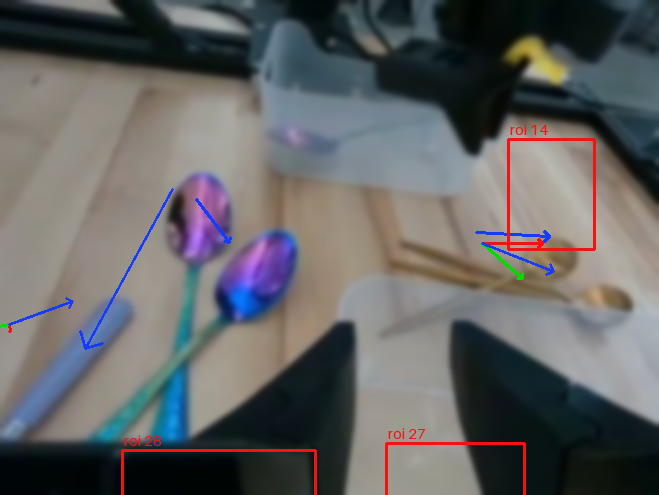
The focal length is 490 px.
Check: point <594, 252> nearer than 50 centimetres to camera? yes
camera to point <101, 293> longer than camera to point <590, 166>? no
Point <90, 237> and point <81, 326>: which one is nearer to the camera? point <81, 326>
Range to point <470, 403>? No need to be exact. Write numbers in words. nine centimetres
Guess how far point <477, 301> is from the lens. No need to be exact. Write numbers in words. thirty-five centimetres
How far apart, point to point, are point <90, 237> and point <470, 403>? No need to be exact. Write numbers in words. thirty-one centimetres
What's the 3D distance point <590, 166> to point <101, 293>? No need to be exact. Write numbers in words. fifty centimetres
